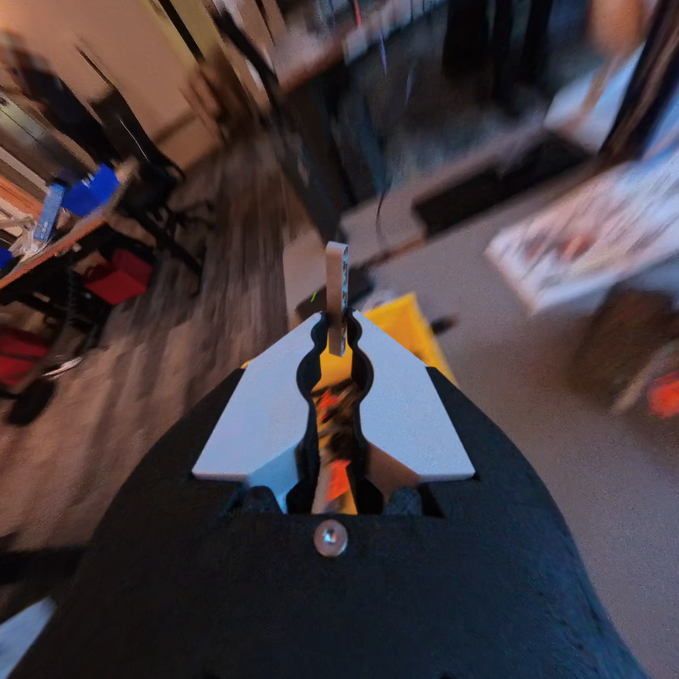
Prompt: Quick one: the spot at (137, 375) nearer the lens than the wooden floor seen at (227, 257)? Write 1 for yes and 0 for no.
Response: 1

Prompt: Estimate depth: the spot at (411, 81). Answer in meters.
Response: 2.35 m

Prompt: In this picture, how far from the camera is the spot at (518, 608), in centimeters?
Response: 4 cm

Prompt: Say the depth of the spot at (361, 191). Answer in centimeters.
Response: 159 cm

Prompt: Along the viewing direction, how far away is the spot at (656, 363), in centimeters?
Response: 24 cm

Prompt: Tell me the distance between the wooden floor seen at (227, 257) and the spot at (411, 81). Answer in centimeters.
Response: 209 cm

